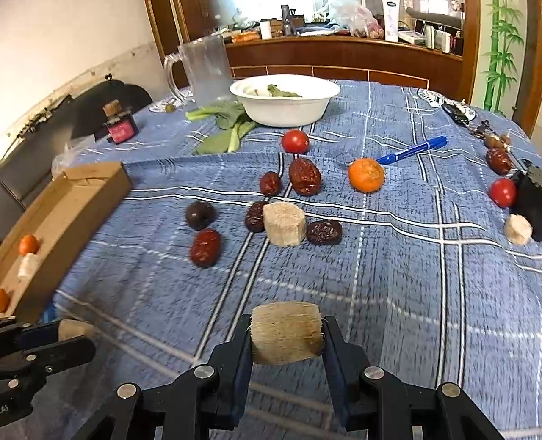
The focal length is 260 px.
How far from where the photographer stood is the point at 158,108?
0.55 m

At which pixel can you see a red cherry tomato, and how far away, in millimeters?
(294,141), 279 millimeters

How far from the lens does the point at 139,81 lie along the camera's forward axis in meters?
1.32

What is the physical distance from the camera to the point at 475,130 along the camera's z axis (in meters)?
0.30

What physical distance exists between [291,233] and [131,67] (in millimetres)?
1706

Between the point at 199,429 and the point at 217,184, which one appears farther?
the point at 217,184

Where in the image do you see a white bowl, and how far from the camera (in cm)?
(285, 105), 29.8 cm

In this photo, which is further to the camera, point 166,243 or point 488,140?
point 488,140

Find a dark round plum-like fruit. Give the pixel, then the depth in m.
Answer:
(200, 215), 0.215 m

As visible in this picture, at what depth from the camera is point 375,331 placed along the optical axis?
0.14 metres

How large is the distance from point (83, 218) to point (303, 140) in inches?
10.22

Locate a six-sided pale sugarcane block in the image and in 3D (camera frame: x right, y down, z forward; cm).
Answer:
(284, 223), at (0.9, 0.3, 18.5)

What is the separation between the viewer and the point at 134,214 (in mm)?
264

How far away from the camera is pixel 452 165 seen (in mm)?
242

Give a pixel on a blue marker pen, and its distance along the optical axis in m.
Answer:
(414, 149), 0.265 m

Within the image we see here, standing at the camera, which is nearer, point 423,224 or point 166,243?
point 423,224

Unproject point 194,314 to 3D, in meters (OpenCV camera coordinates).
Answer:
(-0.053, 0.064, 0.165)

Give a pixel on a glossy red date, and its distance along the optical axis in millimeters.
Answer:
(206,247), 189 millimeters

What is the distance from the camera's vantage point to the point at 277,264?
0.606 ft

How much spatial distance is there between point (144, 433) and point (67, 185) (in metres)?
0.47

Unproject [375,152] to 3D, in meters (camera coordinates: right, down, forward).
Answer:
(0.115, -0.078, 0.269)

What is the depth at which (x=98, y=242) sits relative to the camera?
242 mm

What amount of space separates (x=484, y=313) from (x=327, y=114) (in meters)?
0.33
